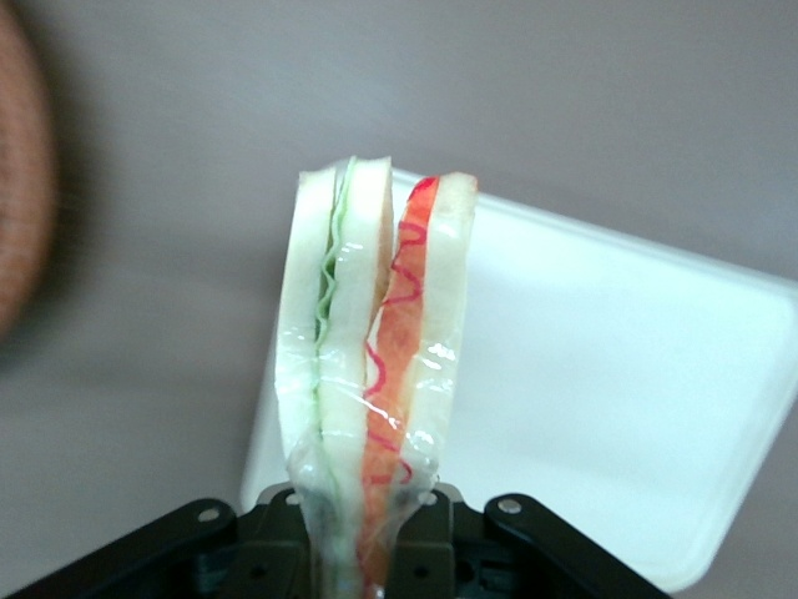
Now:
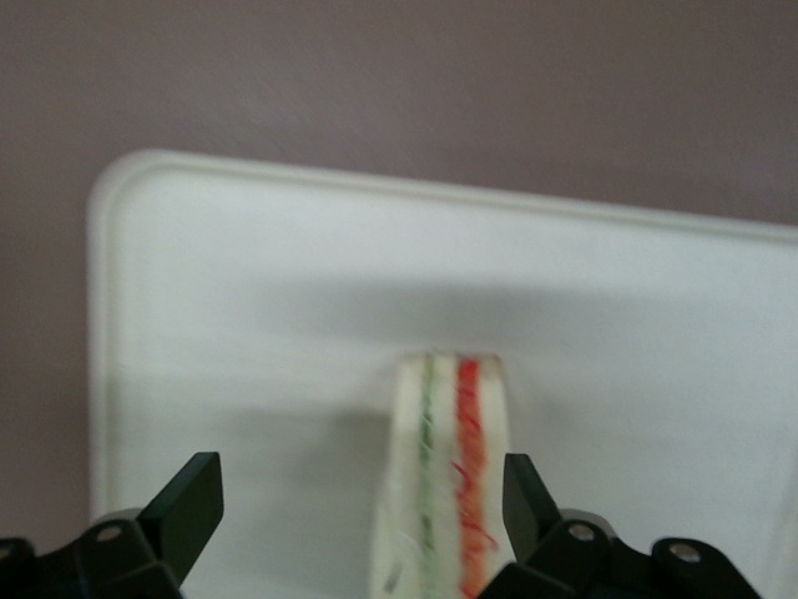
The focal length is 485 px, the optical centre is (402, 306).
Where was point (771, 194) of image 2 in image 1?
[770, 263]
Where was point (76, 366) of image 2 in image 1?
[265, 318]
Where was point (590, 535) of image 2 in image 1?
on the gripper
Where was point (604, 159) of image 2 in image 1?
[673, 223]
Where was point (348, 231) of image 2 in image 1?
[493, 246]
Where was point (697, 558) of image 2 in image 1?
on the gripper
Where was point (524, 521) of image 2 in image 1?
on the gripper
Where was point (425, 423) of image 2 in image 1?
moved
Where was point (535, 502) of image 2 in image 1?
on the gripper
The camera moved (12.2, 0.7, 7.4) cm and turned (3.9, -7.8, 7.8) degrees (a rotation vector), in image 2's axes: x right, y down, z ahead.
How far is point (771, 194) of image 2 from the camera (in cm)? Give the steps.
Same point in image 1: (770, 263)
Lens distortion: small
With the camera's turn undone = (770, 263) rotated by (-3.9, 7.8, -7.8) degrees = (874, 233)
Disparity in x = 874 - 771 = 103 px
Pixels from centre = 874 - 402 = 472 px
Depth = (focal length * move right - pixels from centre * move ahead) / disparity = (485 * 12.2 - 472 * 7.4) / 103 = (5917 - 3492.8) / 103 = 2424.2 / 103 = 23.5 cm
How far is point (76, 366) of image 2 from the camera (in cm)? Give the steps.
Same point in image 1: (265, 318)
Lens distortion: small
With the camera's turn undone = (265, 318) rotated by (-3.9, 7.8, -7.8) degrees = (338, 364)
Disparity in x = 338 - 76 = 262 px
Pixels from centre = 338 - 402 = -64 px
Depth = (focal length * move right - pixels from centre * move ahead) / disparity = (485 * 12.2 - (-64) * 7.4) / 262 = (5917 - (-473.6)) / 262 = 6390.6 / 262 = 24.4 cm
